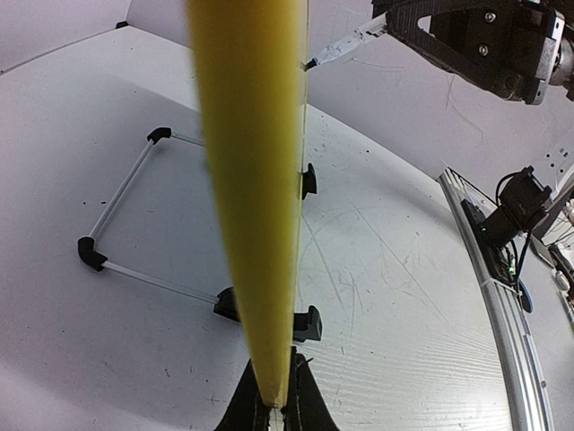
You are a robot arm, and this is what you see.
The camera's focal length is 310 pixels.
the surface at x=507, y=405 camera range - 24cm.
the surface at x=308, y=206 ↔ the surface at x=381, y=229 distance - 10cm.
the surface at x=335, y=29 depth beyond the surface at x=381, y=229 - 11cm.
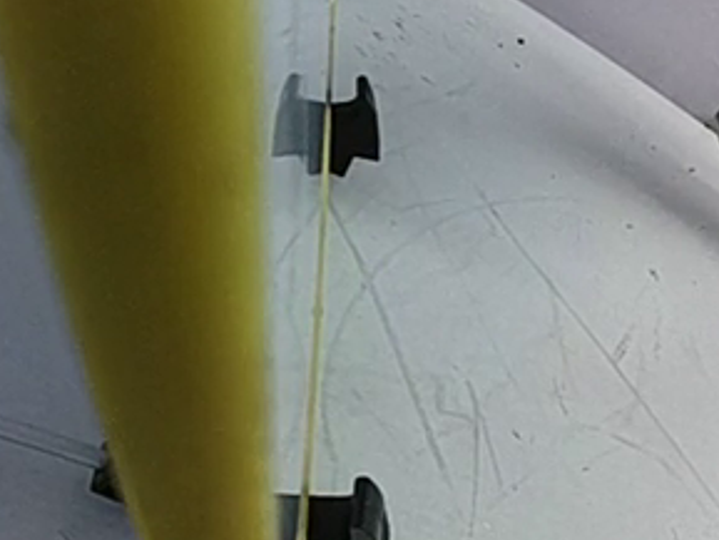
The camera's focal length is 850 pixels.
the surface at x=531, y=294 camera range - 34cm.
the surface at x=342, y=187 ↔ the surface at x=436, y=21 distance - 18cm.
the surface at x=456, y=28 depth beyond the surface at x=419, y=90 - 7cm.
